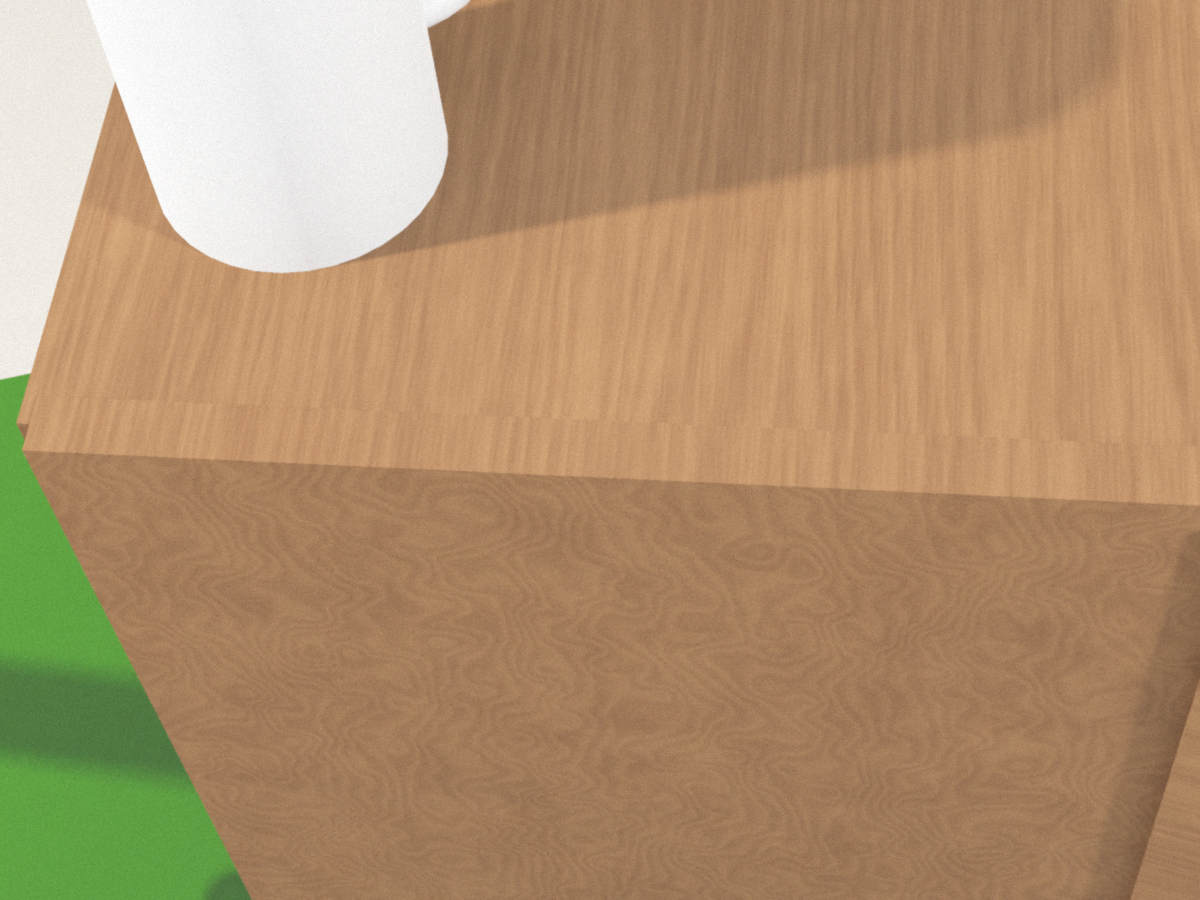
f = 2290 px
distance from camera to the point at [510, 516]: 53.5 centimeters
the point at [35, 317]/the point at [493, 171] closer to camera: the point at [493, 171]
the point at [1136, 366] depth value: 52.4 centimeters
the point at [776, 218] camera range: 55.5 centimeters
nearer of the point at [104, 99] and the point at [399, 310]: the point at [399, 310]
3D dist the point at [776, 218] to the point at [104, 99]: 209.9 centimeters
